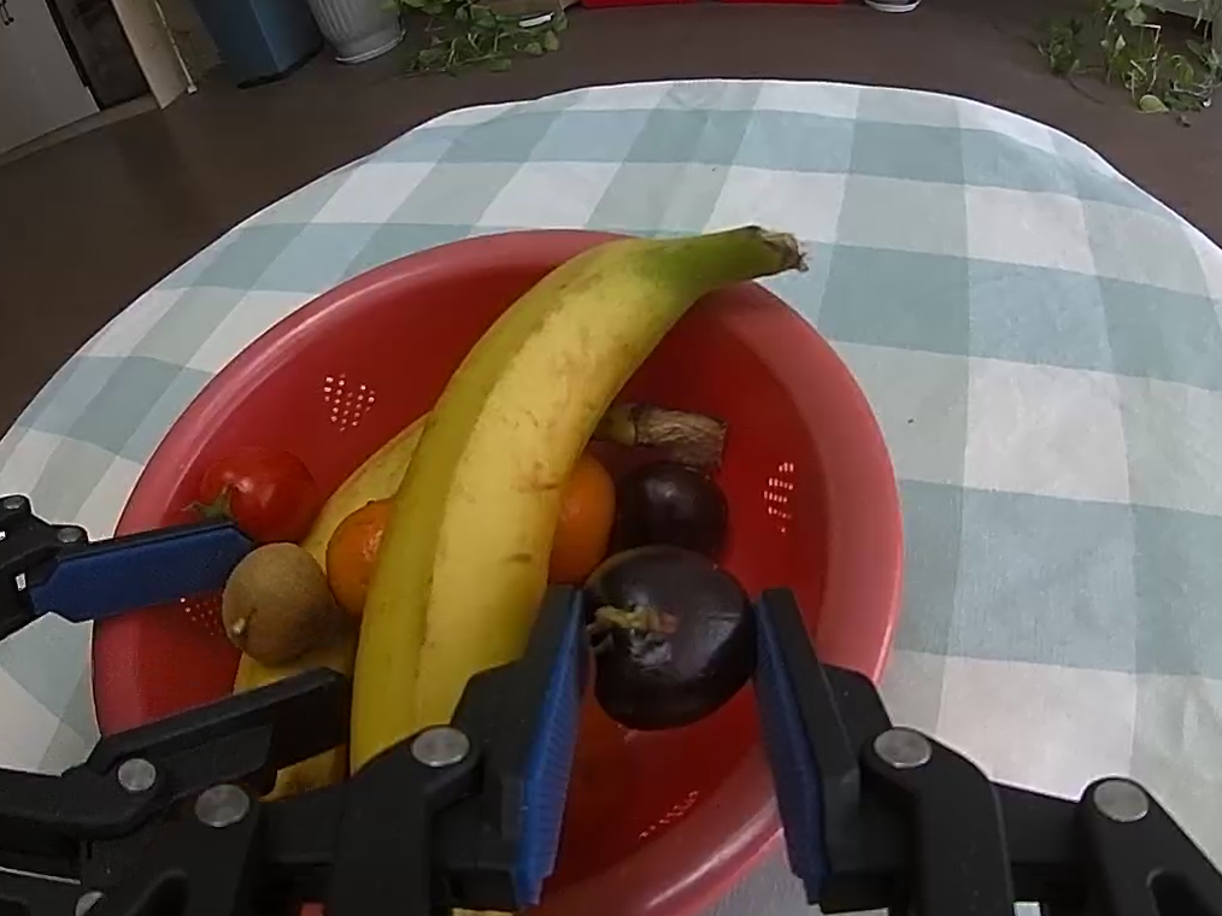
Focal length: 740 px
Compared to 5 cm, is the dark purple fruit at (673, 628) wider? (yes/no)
no

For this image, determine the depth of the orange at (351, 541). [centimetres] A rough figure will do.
approx. 16 cm

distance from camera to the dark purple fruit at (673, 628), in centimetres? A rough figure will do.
approx. 11 cm

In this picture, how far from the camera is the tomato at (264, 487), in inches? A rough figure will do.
approx. 7 in

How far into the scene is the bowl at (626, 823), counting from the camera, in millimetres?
approx. 136 mm

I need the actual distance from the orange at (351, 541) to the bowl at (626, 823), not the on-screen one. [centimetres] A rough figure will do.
approx. 9 cm

